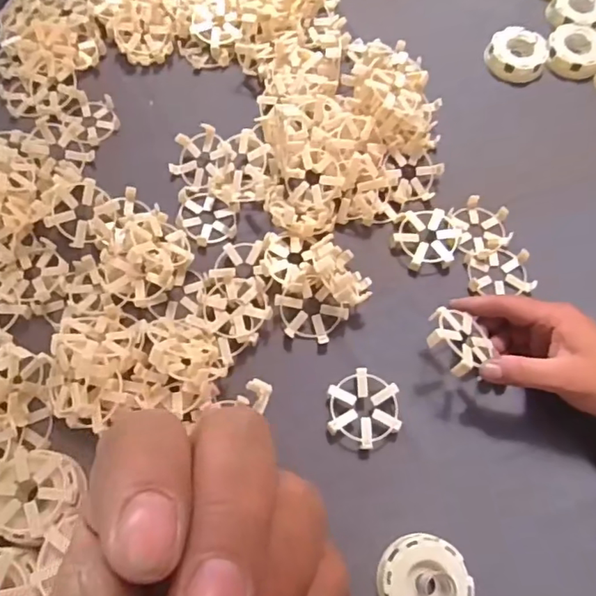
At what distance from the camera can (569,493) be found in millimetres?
438

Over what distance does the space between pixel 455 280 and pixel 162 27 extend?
1.392ft

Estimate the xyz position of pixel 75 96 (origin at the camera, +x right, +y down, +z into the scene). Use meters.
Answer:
(-0.238, -0.215, 0.581)

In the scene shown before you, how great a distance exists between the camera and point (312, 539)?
0.446 feet

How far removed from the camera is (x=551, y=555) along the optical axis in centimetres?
42.7

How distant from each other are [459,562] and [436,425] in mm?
105

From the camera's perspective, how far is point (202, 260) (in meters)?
0.513

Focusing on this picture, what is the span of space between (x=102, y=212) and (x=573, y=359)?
417mm

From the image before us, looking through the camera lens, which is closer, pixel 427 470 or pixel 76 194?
pixel 427 470

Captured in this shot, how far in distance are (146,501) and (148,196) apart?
47.4 cm

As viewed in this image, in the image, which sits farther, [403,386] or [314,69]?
[314,69]

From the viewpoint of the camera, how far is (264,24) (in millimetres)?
598

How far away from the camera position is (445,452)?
44.9 centimetres

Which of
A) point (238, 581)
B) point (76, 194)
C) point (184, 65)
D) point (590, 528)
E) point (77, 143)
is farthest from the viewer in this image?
point (184, 65)

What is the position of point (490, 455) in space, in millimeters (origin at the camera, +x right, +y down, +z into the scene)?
(160, 130, 451)

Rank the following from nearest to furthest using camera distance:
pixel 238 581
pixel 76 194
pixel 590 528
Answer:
1. pixel 238 581
2. pixel 590 528
3. pixel 76 194

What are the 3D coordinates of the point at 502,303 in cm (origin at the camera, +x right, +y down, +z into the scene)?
(17.0, 0.5, 45.1)

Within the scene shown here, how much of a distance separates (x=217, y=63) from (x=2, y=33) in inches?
9.52

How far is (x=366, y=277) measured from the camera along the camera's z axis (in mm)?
505

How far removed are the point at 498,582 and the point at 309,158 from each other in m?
0.393

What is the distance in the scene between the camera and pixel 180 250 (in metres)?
0.489

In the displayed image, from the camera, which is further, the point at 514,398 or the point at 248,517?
the point at 514,398

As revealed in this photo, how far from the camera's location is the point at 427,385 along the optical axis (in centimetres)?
47.0
